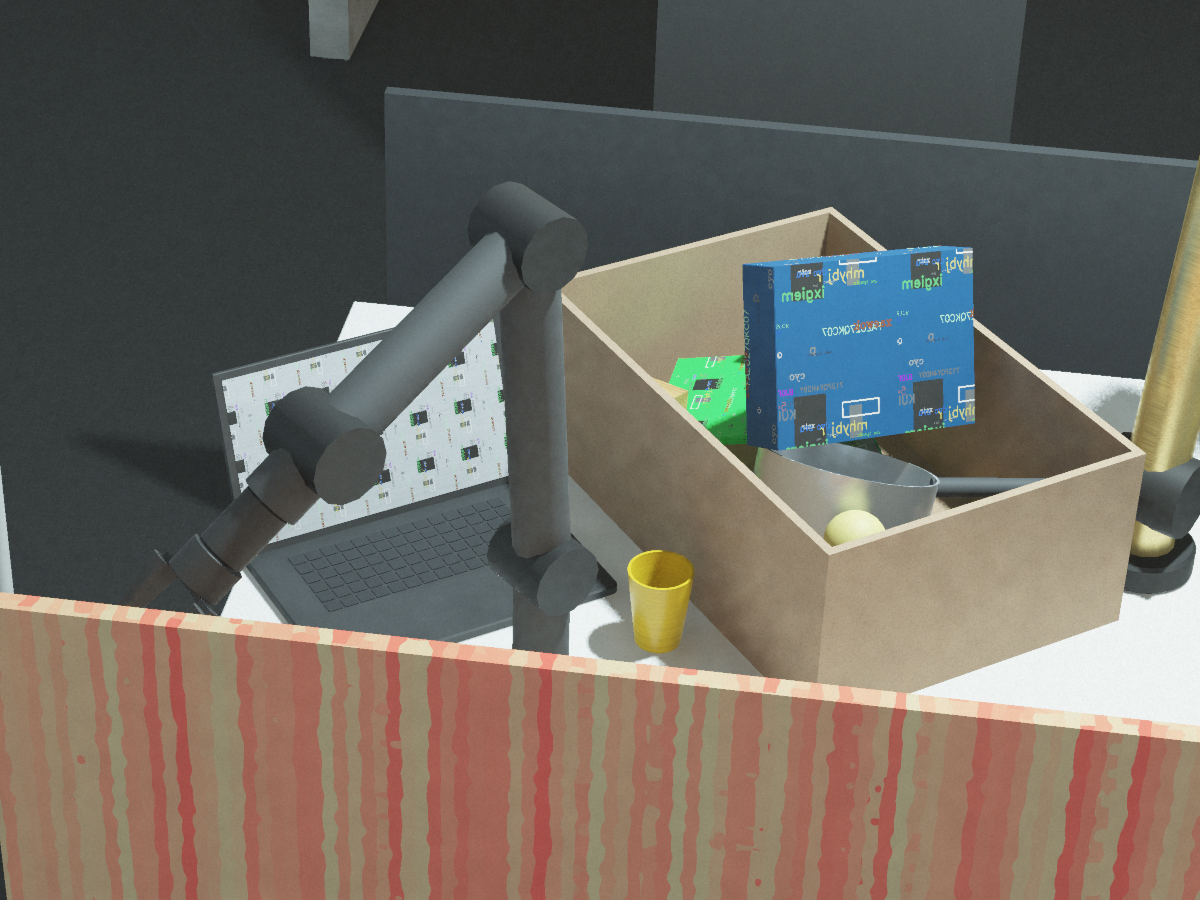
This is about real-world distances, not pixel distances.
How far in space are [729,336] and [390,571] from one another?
560 mm

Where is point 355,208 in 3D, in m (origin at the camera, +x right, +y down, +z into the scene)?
(-0.446, -0.441, 5.143)

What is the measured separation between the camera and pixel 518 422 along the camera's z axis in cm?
267.8

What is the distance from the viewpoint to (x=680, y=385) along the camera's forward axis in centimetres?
327.3

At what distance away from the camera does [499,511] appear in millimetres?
3203

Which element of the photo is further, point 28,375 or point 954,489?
point 28,375

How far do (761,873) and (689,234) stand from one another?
1.625 m

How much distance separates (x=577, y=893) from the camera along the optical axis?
2314mm

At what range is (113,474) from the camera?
4.407 m

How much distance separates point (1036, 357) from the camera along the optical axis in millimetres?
3800

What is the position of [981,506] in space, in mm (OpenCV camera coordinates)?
(389, 58, 2875)

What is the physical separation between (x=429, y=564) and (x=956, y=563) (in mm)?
595

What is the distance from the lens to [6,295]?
15.912 feet

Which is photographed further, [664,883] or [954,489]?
[954,489]

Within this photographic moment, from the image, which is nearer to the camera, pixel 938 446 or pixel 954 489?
pixel 954 489

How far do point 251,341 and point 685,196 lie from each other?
1.237 metres

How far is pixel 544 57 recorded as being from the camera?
5689 millimetres
